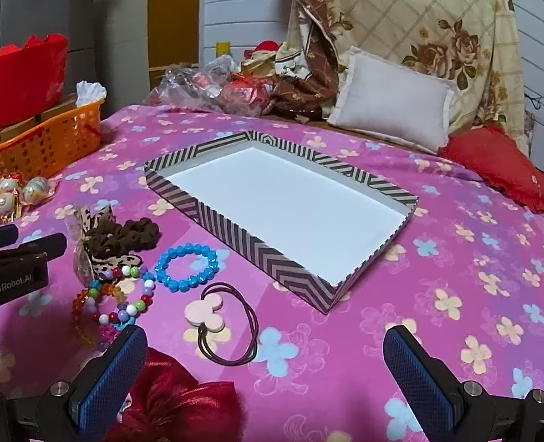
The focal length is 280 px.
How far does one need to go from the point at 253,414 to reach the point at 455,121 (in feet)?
3.59

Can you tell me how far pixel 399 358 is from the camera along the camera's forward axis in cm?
9.0

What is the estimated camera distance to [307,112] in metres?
0.90

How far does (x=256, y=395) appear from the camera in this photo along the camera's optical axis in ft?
0.55

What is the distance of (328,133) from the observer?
0.67 m

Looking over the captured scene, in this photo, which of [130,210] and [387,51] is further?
[387,51]

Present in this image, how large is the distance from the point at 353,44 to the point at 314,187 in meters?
0.85

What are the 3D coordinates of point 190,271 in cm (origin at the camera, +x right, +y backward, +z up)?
(-7.9, -26.2, -4.9)

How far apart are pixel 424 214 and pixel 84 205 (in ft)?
1.70

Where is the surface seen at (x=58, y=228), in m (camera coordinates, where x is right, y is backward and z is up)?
(-0.296, -0.308, -0.003)

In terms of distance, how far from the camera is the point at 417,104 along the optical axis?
803mm

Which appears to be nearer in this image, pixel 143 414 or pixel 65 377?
pixel 143 414

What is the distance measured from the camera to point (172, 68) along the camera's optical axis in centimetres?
81.8

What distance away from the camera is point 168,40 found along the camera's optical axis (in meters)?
1.15

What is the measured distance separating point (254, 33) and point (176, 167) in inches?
38.29

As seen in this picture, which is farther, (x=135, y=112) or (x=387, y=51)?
(x=387, y=51)

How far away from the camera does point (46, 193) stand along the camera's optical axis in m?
0.36
